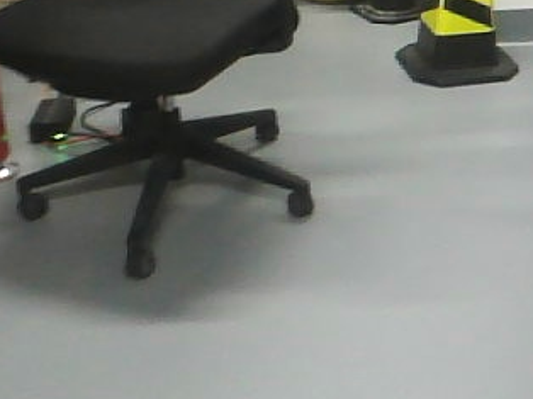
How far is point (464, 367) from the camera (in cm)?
139.7
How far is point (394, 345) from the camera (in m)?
1.430
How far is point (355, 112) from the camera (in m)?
2.277
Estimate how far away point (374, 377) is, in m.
1.359
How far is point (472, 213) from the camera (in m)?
1.812
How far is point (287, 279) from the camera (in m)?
1.619
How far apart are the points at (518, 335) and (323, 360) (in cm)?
34.6
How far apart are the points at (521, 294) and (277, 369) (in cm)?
47.9
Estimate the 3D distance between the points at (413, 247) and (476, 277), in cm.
15.9
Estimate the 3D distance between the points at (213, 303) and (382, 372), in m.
0.369
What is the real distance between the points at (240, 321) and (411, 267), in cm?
35.5
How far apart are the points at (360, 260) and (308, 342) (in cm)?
26.3
